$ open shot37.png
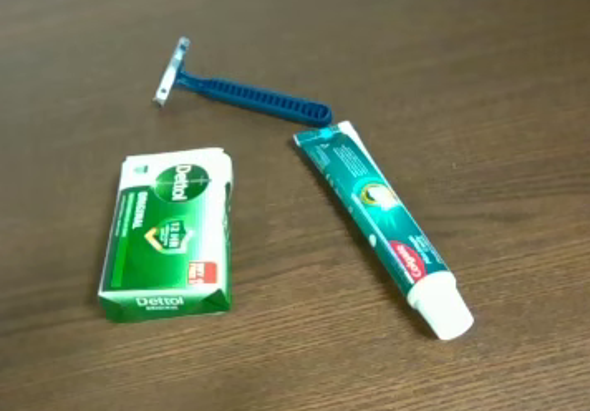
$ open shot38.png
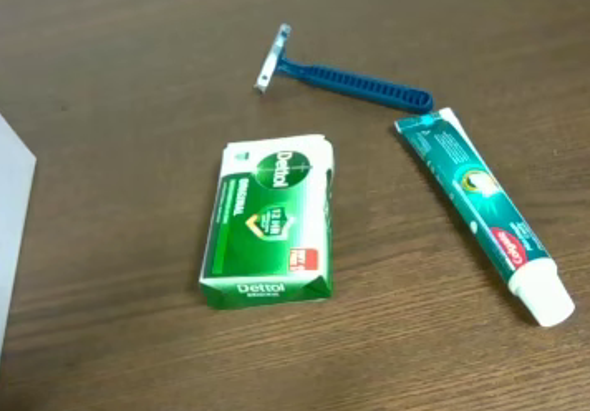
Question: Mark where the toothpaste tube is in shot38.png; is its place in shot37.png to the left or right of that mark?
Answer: left

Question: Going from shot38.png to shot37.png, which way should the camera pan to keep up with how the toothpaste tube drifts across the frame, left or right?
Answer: left

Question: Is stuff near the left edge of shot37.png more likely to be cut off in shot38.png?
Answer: no

